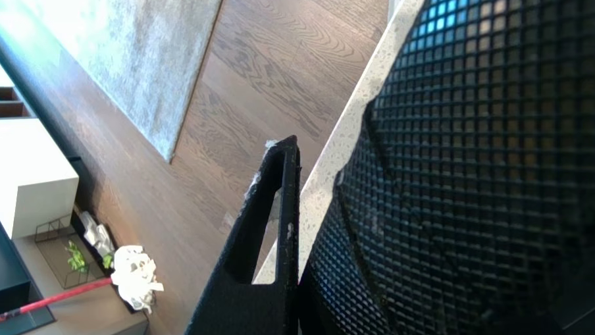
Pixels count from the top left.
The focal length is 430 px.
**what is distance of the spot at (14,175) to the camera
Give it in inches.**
roughly 89.8 inches

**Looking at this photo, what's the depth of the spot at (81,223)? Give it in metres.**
roughly 2.725 metres

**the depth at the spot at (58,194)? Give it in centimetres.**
roughly 249.4 centimetres

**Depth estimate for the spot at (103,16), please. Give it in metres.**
roughly 2.293 metres

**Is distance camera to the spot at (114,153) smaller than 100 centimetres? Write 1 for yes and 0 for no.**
0

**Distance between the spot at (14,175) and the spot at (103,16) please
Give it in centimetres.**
roughly 97.7 centimetres

